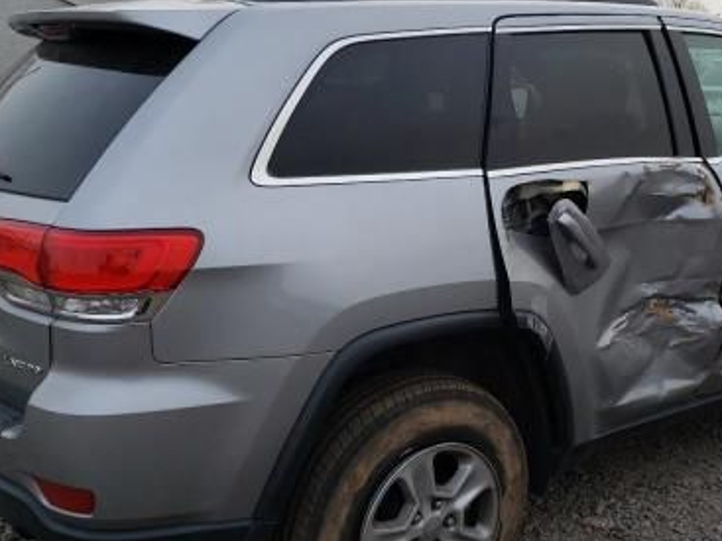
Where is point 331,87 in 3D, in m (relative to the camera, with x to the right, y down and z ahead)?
(-0.08, -0.48, 2.72)

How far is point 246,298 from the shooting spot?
2441mm

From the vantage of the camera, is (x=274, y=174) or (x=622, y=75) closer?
(x=274, y=174)

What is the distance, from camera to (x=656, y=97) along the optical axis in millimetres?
3356

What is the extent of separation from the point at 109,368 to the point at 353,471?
26.7 inches

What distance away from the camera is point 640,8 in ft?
11.4

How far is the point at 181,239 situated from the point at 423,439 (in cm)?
87

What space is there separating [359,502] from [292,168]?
0.88 meters

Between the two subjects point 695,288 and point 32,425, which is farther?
point 695,288

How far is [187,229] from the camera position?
7.90 feet

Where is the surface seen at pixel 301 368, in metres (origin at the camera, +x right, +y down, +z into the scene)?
(-0.14, 0.24, 2.52)

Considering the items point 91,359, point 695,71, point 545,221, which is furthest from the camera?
point 695,71

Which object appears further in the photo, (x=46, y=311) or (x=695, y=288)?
(x=695, y=288)

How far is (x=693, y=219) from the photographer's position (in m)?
3.28

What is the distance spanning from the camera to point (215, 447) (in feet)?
8.10

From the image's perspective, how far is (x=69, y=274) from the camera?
239 cm

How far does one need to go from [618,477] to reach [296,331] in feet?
6.27

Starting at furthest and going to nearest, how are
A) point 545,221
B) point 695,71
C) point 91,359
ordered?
1. point 695,71
2. point 545,221
3. point 91,359

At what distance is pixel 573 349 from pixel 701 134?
966 millimetres

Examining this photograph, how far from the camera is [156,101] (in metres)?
2.55

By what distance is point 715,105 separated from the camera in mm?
3539

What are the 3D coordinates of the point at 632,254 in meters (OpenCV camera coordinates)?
(0.84, -0.05, 3.12)

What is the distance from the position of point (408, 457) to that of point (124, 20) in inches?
53.8
